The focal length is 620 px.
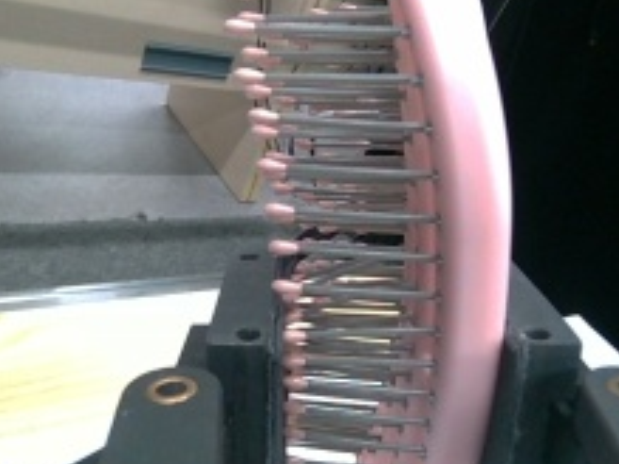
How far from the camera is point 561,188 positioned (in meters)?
1.322

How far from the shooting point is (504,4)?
1352 millimetres

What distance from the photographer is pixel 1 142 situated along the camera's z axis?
5.018 ft

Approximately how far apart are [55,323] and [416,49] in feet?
1.035

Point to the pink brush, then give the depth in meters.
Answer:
[436, 241], 0.081 meters

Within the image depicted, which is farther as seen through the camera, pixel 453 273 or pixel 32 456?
pixel 32 456

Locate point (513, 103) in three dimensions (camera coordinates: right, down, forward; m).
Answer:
(0.458, -0.289, 1.400)

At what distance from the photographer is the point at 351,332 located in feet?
0.291

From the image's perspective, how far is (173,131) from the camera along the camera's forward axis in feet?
6.230

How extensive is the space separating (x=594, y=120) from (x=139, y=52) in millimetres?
952

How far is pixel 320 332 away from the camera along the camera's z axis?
3.61 inches

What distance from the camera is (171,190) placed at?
1621 mm

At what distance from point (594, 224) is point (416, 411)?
131.0 centimetres

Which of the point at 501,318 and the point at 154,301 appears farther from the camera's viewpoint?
the point at 154,301

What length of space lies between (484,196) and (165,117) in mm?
1977

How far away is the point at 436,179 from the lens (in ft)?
0.258

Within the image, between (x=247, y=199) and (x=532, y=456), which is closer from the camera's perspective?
(x=532, y=456)

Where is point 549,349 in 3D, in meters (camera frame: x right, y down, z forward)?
(0.030, 0.015, 0.077)
